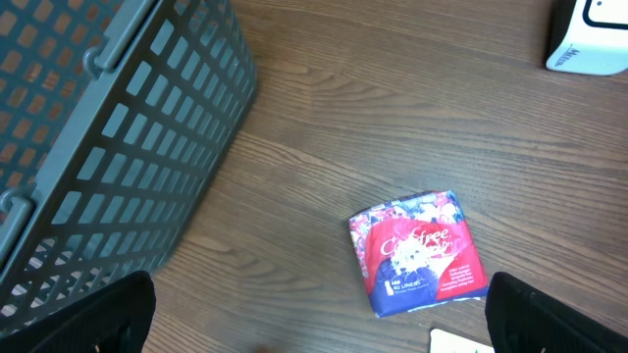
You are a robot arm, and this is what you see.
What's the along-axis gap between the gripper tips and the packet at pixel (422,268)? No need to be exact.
0.20 m
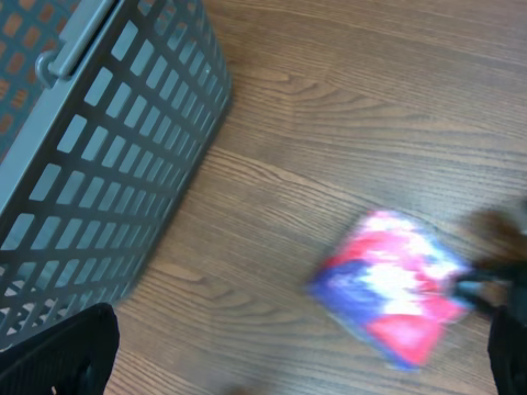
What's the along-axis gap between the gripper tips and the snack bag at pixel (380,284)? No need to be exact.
0.22 m
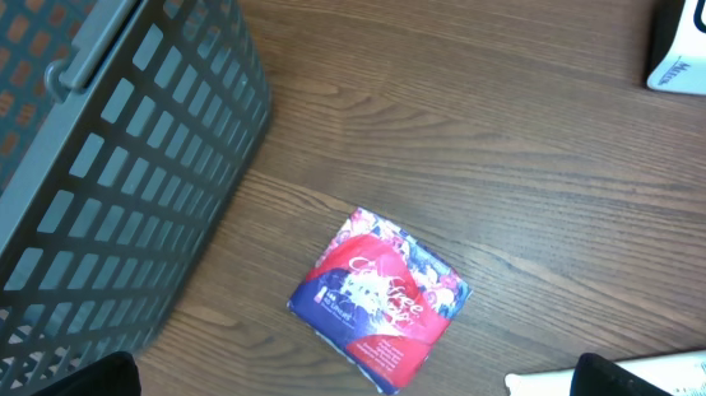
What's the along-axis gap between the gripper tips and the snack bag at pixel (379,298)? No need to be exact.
0.23 m
